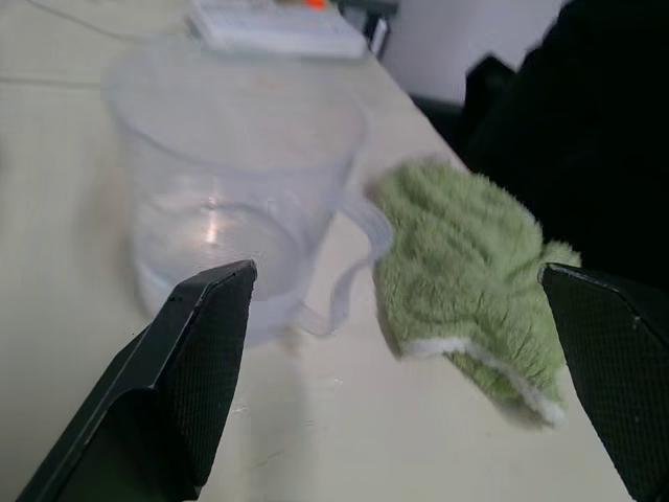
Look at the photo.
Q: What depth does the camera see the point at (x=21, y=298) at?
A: 7.1 inches.
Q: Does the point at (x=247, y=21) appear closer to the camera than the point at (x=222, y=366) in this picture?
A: Nope.
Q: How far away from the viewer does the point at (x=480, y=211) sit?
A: 10.7 inches.
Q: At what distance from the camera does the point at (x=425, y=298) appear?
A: 8.7 inches.
